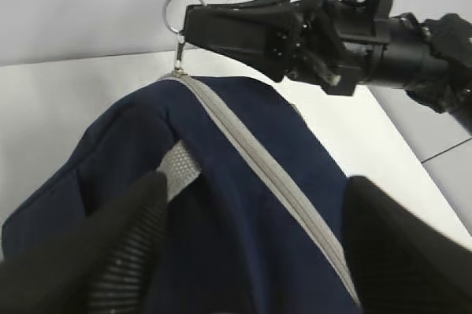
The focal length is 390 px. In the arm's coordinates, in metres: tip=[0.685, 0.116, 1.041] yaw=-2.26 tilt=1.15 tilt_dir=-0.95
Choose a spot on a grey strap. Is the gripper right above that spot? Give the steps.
Grey strap: pixel (180, 166)
Going straight down, the gripper lands: below the image
Error right in the image ≈ -0.011 m
Error up in the image ≈ 0.044 m
Image right, in the arm's axes = (cos(yaw), sin(yaw)) = (cos(-2.26), sin(-2.26)) = (-0.636, -0.772)
Image up, in the arm's axes = (-sin(yaw), cos(yaw)) = (0.772, -0.636)
Move = error right * image right + error up * image up = -0.011 * (-0.636, -0.772) + 0.044 * (0.772, -0.636) = (0.041, -0.019) m
Goal = tip + move = (0.685, 0.116) + (0.041, -0.019) = (0.726, 0.097) m
Distance to move = sqrt(0.041^2 + (-0.019)^2) = 0.045 m
Lined up (within 0.02 m)? 0.045 >= 0.02, so no
